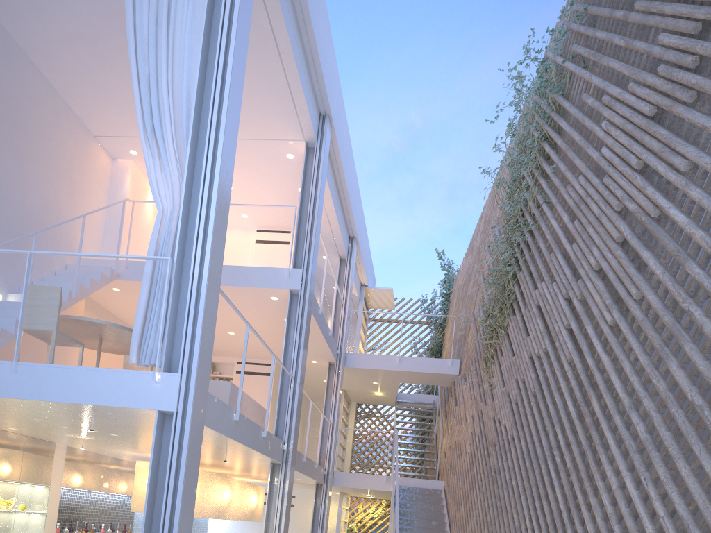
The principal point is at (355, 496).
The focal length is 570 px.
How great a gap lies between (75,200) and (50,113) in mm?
564

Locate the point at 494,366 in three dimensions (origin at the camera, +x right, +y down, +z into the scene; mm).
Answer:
(1023, -960, 4218)

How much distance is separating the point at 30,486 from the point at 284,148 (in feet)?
10.7

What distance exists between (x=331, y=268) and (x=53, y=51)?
2496 mm

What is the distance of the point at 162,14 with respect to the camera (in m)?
2.70

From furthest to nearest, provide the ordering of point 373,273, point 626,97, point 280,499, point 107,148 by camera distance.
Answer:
point 373,273
point 107,148
point 280,499
point 626,97

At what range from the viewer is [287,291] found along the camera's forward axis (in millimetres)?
4393

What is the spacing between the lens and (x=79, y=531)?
493 centimetres

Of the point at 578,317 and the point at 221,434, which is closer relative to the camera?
the point at 578,317

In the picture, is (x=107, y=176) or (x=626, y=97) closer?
(x=626, y=97)

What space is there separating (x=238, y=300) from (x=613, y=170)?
3.10m

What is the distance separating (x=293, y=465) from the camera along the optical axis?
4.34 m

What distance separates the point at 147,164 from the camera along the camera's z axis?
2.63 m

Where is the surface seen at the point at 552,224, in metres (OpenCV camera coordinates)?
(1.07, -1.47, 3.10)

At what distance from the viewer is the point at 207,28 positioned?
8.38 ft

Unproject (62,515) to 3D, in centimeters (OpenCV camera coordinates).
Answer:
(-249, 17, 487)

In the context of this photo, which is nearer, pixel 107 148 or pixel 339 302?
pixel 107 148

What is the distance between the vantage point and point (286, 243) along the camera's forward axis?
577 centimetres

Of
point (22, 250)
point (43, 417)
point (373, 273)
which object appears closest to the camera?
point (22, 250)

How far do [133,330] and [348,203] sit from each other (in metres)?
3.81

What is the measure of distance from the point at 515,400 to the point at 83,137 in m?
3.95

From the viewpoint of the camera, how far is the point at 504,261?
4.17 metres

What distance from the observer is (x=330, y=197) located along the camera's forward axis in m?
5.14
